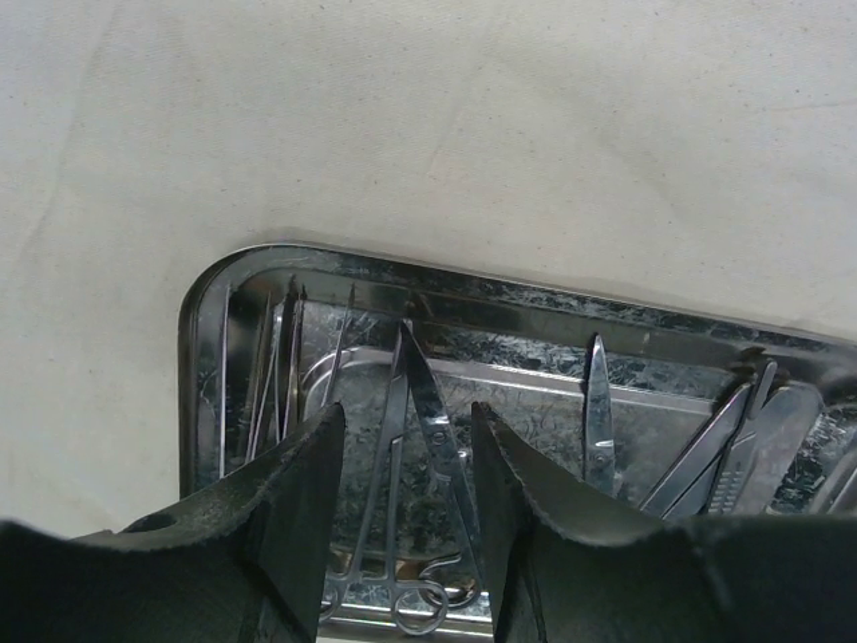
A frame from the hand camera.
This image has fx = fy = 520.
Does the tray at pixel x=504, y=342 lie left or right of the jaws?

I'm going with right.

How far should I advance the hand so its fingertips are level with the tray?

The tray is 31 millimetres ahead.

